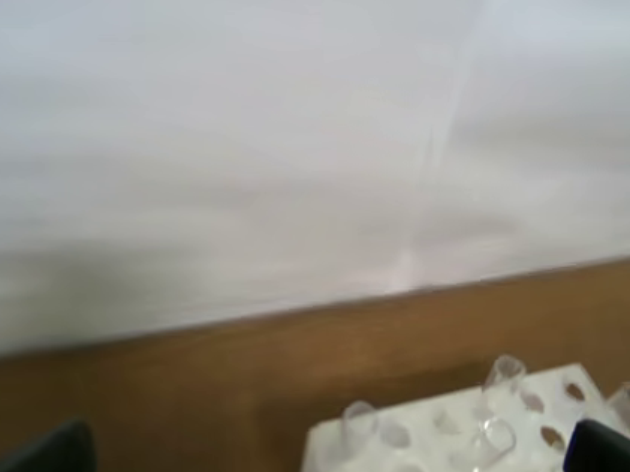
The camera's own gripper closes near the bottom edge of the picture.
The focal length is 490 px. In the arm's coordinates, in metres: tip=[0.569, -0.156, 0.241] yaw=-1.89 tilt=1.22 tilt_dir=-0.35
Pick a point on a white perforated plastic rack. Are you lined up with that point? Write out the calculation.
White perforated plastic rack: at (421, 465)
Spot straight below the gripper: below the picture
Offset right in the picture ≈ 0.061 m
Offset up in the picture ≈ 0.061 m
Picture right, in the arm's axes = (cos(yaw), sin(yaw)) = (cos(-1.89), sin(-1.89)) = (-0.314, -0.949)
Picture up, in the arm's axes = (-sin(yaw), cos(yaw)) = (0.949, -0.314)
Move = offset right × picture right + offset up × picture up = 0.061 × (-0.314, -0.949) + 0.061 × (0.949, -0.314) = (0.039, -0.077) m
Target = tip + move = (0.569, -0.156) + (0.039, -0.077) = (0.608, -0.233) m
Distance to move = √(0.039² + (-0.077)²) = 0.086 m
Lined up (within 0.02 m)? 0.086 ≥ 0.02, so no
